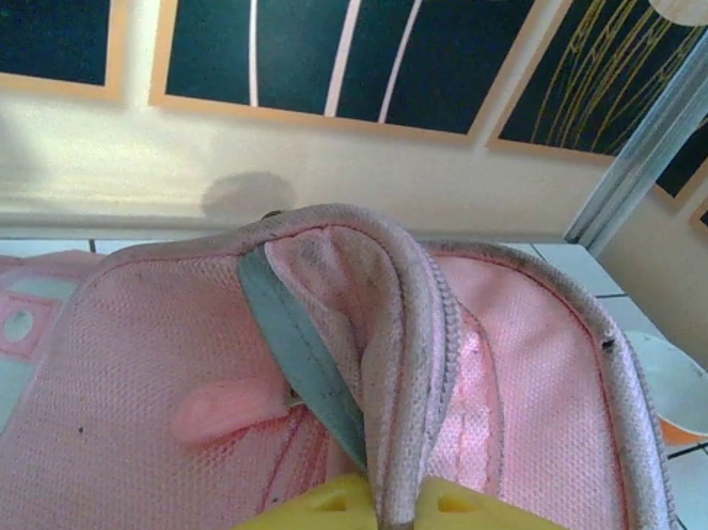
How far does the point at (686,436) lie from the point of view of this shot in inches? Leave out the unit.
18.1
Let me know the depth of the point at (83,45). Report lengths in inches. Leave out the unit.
16.3
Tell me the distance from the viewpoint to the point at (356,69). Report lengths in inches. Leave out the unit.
20.1
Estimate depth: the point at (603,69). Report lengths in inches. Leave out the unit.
24.6
